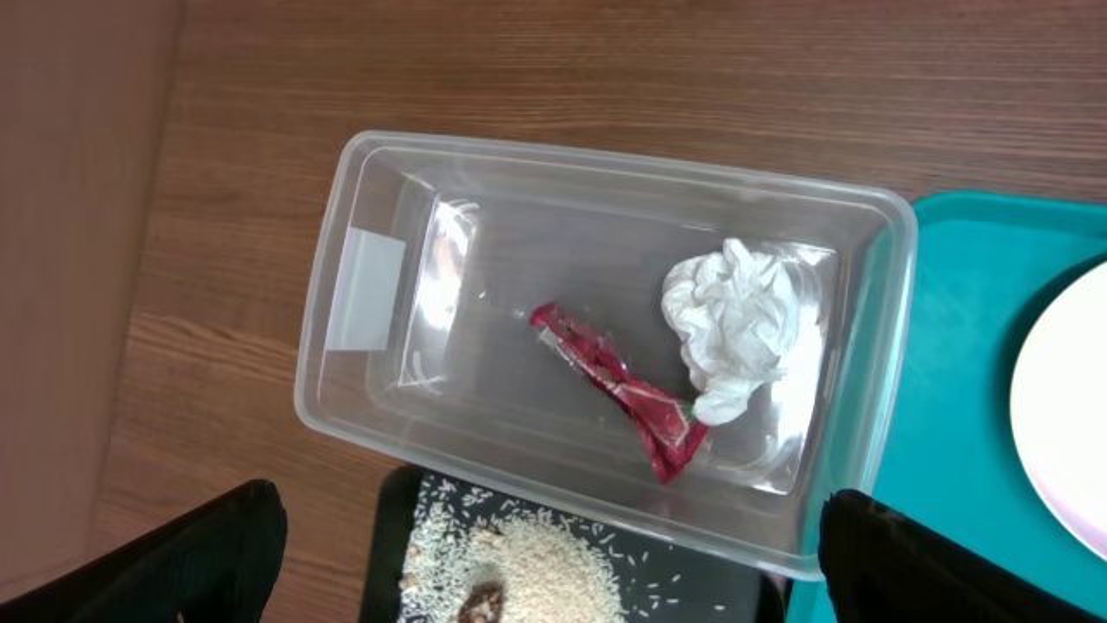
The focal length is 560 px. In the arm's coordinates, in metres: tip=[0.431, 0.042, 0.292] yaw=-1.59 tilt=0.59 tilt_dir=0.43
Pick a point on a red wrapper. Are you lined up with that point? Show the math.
Red wrapper: at (670, 431)
Going straight down, the gripper lands at: (670, 397)
Error right in the image ≈ -0.001 m
Error up in the image ≈ -0.022 m
Image right, in the arm's axes = (cos(yaw), sin(yaw)) = (cos(-1.59), sin(-1.59)) = (-0.019, -1.000)
Image up, in the arm's axes = (-sin(yaw), cos(yaw)) = (1.000, -0.019)
Move = error right × image right + error up × image up = -0.001 × (-0.019, -1.000) + (-0.022) × (1.000, -0.019) = (-0.022, 0.001) m
Goal = tip + move = (0.431, 0.042) + (-0.022, 0.001) = (0.409, 0.043) m
Distance to move = √((-0.022)² + 0.001²) = 0.022 m
Lined up (within 0.02 m)? 0.022 ≥ 0.02, so no
